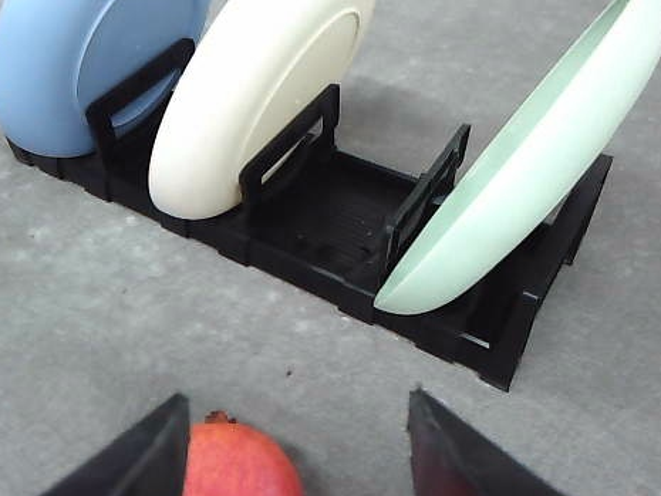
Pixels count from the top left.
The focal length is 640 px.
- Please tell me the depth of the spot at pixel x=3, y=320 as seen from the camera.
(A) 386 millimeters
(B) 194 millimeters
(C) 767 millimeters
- (A)
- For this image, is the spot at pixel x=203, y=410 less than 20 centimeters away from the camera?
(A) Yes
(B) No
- (B)
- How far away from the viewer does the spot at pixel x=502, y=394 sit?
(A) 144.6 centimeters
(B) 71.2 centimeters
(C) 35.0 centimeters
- (C)
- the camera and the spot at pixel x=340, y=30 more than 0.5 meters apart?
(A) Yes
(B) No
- (B)
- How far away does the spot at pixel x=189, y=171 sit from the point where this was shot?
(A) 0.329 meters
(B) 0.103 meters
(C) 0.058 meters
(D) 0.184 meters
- (A)
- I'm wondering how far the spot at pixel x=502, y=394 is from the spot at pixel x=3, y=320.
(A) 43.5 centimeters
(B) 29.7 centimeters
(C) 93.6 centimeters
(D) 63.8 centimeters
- (B)
